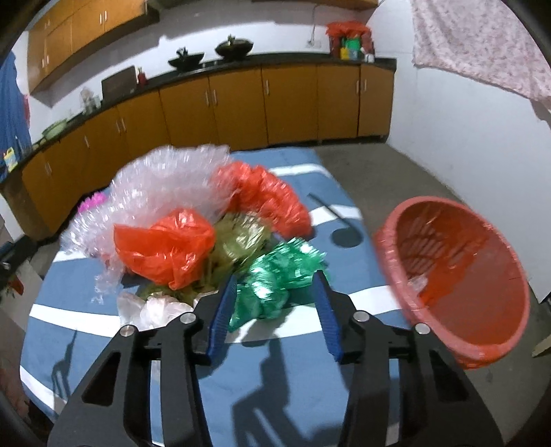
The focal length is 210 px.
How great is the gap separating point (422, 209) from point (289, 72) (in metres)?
1.44

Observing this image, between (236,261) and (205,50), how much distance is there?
6.854ft

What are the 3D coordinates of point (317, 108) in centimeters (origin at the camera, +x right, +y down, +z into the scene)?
(32.2, -90.1, 146.5)

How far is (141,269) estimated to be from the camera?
0.416ft

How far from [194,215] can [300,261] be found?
0.10m

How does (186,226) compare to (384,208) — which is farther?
(384,208)

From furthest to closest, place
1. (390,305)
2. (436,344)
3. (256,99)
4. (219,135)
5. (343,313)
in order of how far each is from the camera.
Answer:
(219,135) > (256,99) > (390,305) > (343,313) > (436,344)

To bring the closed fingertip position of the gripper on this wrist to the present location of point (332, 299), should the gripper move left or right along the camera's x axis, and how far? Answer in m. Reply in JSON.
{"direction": "right", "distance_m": 0.025}

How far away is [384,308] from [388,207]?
104.7 cm

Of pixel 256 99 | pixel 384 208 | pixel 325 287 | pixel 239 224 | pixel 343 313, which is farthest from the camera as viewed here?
pixel 256 99

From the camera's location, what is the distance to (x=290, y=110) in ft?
4.75

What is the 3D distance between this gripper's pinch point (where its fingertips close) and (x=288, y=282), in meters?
0.05

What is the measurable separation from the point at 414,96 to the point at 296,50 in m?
1.16

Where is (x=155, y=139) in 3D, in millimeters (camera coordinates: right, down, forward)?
(-929, -651, 1364)

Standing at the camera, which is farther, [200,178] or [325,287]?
[200,178]

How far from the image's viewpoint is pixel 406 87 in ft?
4.03

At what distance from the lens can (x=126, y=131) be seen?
1.24 metres

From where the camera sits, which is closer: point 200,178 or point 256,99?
point 200,178

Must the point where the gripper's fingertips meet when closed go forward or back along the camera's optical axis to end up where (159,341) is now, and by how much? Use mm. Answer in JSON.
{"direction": "back", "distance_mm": 70}

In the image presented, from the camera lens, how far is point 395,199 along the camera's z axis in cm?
110.4

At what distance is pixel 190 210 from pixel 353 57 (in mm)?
2064

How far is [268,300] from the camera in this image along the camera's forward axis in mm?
153

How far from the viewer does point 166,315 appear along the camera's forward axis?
13.0 centimetres

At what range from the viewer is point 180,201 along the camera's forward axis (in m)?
0.16

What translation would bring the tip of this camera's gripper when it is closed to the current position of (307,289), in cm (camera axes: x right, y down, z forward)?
(2.8, 2.5, 6.4)

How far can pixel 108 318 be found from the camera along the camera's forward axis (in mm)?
169

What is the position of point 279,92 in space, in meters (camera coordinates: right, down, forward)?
(0.022, -0.958, 1.342)
